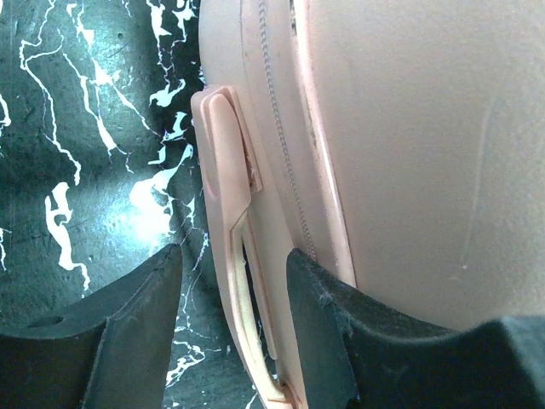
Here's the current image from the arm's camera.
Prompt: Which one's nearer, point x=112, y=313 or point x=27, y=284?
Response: point x=112, y=313

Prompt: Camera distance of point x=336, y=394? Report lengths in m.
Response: 0.08 m

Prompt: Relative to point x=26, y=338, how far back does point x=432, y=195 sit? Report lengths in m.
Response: 0.06 m

